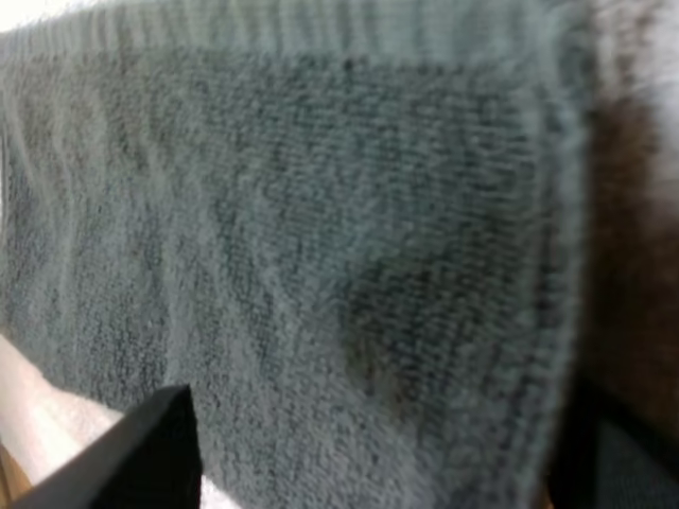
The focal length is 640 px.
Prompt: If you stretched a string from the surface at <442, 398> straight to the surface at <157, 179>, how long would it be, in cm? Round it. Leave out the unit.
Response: 12

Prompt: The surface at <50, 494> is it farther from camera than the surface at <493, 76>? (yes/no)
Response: no

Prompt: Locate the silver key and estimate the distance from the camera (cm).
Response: no silver key in view

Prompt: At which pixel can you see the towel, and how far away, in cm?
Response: <318, 264>, 14 cm

